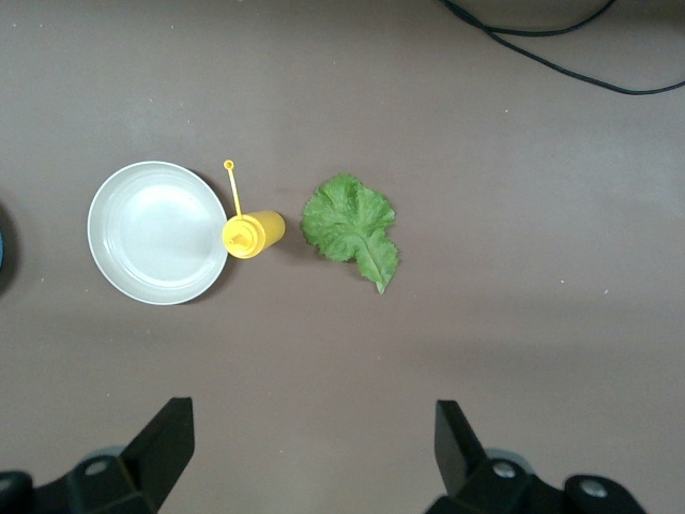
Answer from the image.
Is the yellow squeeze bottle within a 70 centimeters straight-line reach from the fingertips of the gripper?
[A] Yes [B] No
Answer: [A]
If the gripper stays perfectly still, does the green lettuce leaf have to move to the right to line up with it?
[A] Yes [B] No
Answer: [B]
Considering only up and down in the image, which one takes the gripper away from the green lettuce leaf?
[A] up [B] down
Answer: [B]
